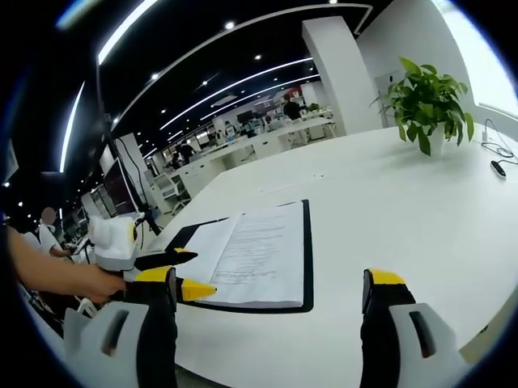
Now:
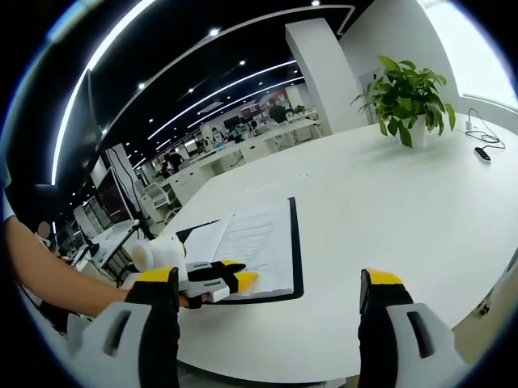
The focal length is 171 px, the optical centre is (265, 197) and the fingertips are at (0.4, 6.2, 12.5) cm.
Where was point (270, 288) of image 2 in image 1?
[278, 298]
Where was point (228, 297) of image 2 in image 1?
[233, 304]
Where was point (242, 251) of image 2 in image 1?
[250, 255]
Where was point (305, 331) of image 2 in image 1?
[312, 347]
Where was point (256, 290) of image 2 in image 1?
[263, 299]
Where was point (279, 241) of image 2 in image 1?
[290, 247]
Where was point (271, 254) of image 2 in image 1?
[281, 260]
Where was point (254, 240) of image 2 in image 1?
[264, 244]
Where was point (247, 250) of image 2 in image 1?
[255, 253]
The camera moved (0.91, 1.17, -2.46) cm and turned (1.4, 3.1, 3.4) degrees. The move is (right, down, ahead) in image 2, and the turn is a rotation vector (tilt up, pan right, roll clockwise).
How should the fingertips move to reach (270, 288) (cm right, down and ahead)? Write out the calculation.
Match in image 1: (278, 298)
Lens distortion: too large to triangulate
Depth by eye ≈ 24.4 cm
Right of the camera ≈ 0.8 cm
Down from the camera ≈ 14.4 cm
From the fingertips = (right, down, depth) − fingertips = (0.8, 14.4, 24.4) − (0.4, 6.2, 12.5) = (0.4, 8.2, 11.9) cm
Between the fingers? no
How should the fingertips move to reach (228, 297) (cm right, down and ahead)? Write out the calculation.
Match in image 1: (233, 304)
Lens distortion: too large to triangulate
Depth by eye ≈ 26.0 cm
Right of the camera ≈ -6.6 cm
Down from the camera ≈ 17.7 cm
From the fingertips = (right, down, depth) − fingertips = (-6.6, 17.7, 26.0) − (0.4, 6.2, 12.5) = (-7.0, 11.5, 13.5) cm
Between the fingers? no
